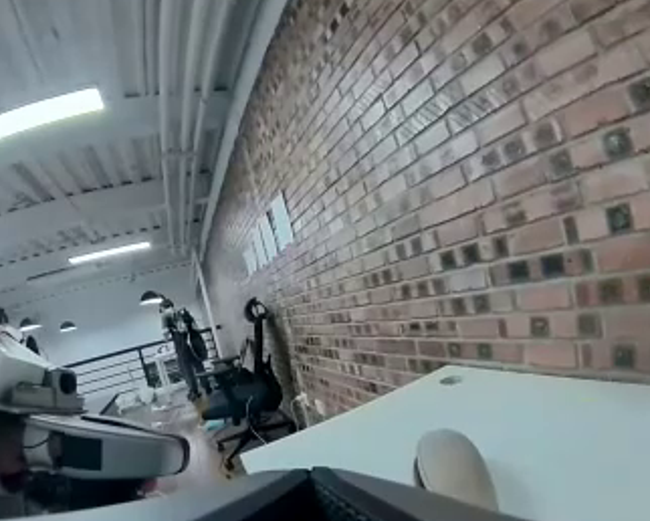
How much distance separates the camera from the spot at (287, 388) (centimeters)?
213.4 cm

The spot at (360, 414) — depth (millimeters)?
590 mm

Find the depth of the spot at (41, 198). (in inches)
109.3 in

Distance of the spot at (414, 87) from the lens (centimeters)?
74.5 cm

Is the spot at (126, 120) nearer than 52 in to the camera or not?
nope

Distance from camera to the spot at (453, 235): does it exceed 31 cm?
yep

